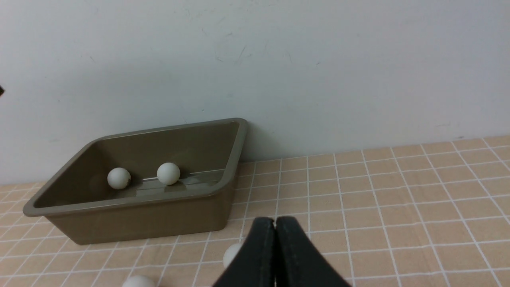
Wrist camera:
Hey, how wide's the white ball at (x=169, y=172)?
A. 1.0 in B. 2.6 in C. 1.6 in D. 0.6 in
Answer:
C.
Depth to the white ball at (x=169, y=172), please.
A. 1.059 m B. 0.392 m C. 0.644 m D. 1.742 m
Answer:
C.
